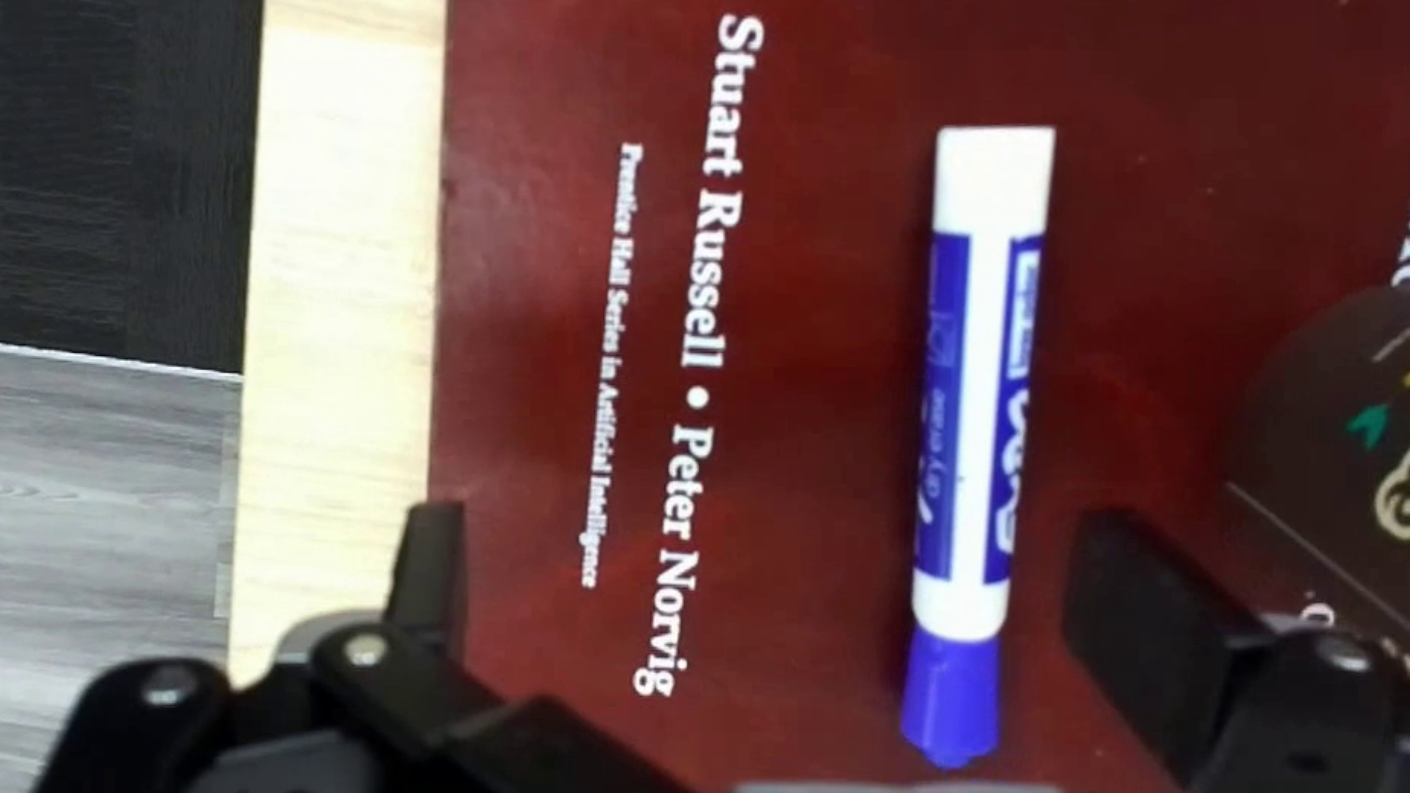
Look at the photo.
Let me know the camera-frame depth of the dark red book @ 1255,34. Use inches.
Approximately 8 in.

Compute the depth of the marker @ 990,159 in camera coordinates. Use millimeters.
The marker @ 990,159 sits about 189 mm away.

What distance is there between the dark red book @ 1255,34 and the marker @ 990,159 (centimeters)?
I get 5 cm.

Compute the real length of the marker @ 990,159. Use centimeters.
12 cm end to end.

